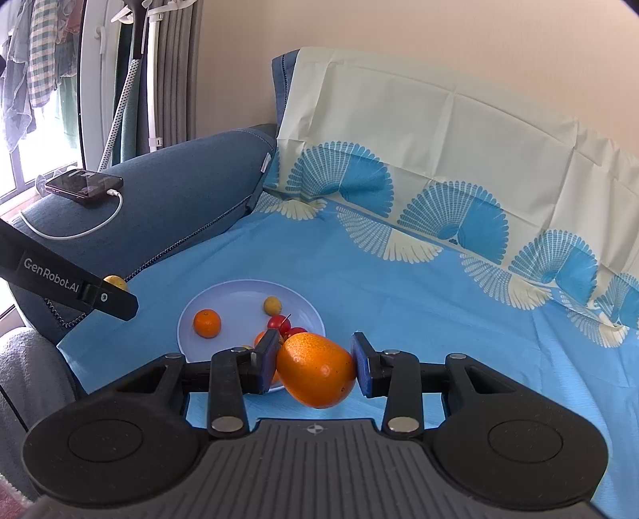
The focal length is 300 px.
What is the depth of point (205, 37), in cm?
78.3
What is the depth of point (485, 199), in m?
0.58
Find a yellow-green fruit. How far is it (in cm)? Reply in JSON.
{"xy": [271, 303], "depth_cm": 42.3}
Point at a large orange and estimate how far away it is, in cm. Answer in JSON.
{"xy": [316, 370], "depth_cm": 11.3}
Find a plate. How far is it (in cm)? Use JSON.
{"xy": [238, 300], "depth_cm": 43.4}
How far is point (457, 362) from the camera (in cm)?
8.7
